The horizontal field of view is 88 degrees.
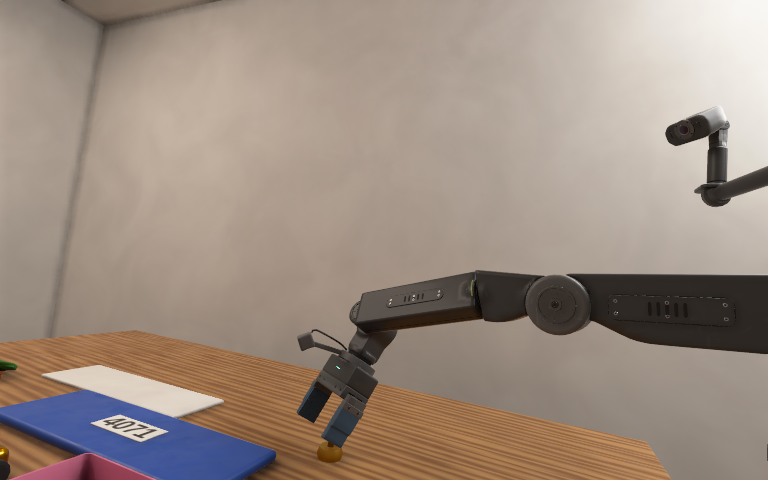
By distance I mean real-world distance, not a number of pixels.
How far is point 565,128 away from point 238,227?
4.243 feet

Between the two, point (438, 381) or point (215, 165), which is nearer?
point (438, 381)

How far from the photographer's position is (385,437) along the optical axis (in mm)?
773

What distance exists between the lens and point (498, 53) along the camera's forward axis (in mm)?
1353

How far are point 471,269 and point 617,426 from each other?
0.585 m

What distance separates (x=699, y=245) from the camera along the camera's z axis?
107.9 cm

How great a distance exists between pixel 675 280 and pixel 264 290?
1.415 m

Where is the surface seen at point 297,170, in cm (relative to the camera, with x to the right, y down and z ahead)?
(-34.8, -28.0, 160.7)

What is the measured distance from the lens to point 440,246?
1.348 meters

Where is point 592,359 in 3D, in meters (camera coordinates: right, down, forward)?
(0.596, 0.341, 1.141)

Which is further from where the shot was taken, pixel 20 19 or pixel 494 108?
pixel 20 19

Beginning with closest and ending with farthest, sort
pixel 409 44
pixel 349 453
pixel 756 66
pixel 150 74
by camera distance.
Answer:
pixel 349 453 → pixel 756 66 → pixel 409 44 → pixel 150 74

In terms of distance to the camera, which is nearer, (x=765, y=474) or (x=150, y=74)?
(x=765, y=474)

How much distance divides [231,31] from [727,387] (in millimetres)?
2227

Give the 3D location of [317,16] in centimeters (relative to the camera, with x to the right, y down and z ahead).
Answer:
(-27.7, -93.1, 166.3)

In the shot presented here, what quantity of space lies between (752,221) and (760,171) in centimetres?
48.1

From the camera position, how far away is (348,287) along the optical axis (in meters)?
1.459

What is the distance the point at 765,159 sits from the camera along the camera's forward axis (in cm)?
104.8

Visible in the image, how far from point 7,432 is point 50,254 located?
1.811 m

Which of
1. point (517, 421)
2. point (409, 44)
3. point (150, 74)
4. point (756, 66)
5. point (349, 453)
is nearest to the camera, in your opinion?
point (349, 453)

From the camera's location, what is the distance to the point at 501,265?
49.84 inches

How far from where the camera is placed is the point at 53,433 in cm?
61.3

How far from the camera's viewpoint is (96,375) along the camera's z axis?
936 mm
